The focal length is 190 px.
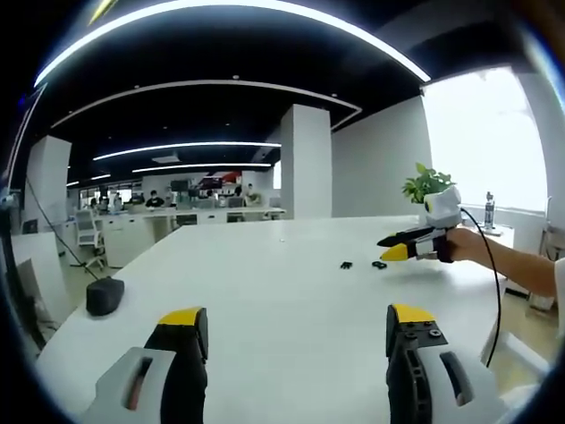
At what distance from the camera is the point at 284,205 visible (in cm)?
329.8

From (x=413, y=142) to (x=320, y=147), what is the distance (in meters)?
1.56

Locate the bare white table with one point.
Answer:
[265, 283]

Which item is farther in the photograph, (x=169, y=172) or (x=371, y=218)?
(x=169, y=172)

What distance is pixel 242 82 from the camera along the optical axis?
7.829 ft

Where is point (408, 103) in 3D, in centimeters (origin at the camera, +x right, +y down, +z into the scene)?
(190.7, -170.5, 206.2)

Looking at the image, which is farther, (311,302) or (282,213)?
(282,213)

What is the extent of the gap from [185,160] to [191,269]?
563.9 centimetres

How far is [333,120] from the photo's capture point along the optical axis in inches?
139.69

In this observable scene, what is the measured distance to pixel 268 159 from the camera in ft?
17.76

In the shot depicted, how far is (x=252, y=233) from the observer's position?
73.3 cm

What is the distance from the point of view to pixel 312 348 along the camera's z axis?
0.15 meters

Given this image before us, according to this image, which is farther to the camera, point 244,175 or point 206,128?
point 244,175

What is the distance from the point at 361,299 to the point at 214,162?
5.62m

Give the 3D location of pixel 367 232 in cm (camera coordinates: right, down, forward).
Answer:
(34.6, 8.0, 71.2)

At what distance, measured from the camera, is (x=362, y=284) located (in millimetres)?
275

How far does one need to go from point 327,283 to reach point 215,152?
5516mm

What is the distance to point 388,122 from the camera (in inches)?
100.44

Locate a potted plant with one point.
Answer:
(427,185)
